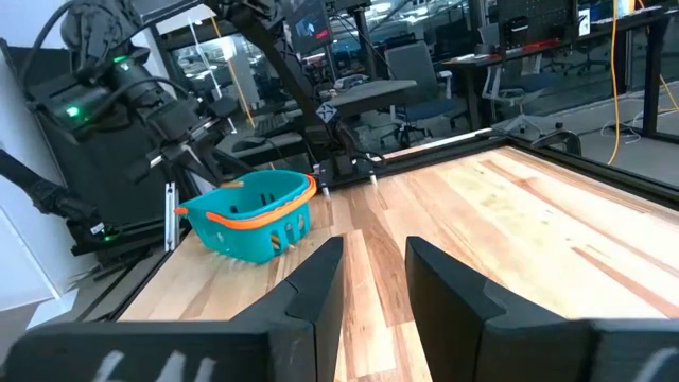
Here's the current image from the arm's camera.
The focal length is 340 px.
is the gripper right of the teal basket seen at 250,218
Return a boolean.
True
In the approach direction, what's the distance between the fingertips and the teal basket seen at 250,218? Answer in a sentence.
The forward distance from the fingertips along the gripper's axis to the teal basket seen at 250,218 is 32.4 cm.
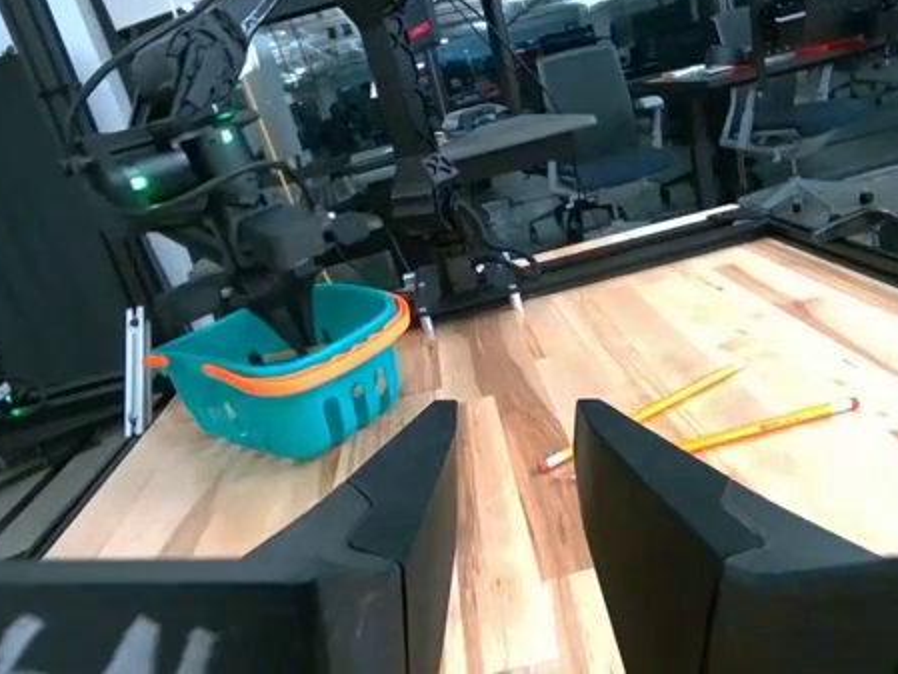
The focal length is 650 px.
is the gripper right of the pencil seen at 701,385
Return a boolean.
False
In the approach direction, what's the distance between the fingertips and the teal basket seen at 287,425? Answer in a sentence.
The forward distance from the fingertips along the gripper's axis to the teal basket seen at 287,425 is 33.9 cm.
